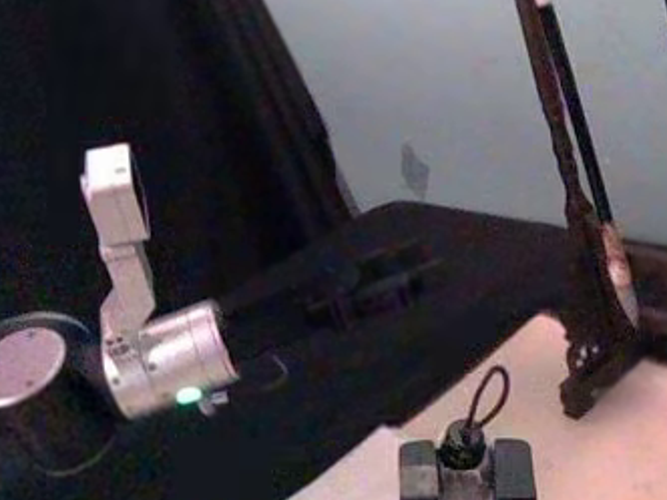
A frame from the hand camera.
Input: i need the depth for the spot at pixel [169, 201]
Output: 1.087 m
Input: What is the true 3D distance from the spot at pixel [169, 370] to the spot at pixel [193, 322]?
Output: 0.033 m
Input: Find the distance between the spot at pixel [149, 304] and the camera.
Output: 0.481 m
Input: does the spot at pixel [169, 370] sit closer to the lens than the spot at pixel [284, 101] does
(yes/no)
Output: Yes
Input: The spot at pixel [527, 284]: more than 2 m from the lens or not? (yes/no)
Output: No
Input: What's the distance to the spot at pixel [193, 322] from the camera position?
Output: 0.521 m
